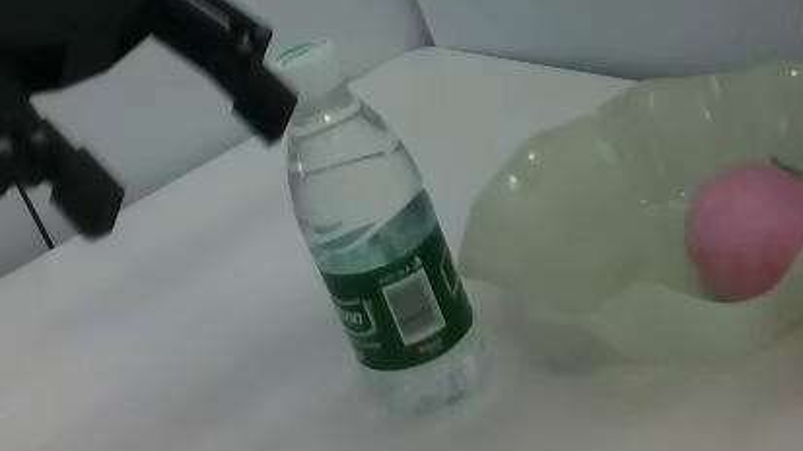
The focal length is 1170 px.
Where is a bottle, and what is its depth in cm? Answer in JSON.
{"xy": [366, 212], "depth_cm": 51.1}
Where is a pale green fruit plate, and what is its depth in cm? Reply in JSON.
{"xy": [578, 222], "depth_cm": 60.9}
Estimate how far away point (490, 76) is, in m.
0.91
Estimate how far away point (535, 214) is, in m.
0.60
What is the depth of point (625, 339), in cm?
49.6
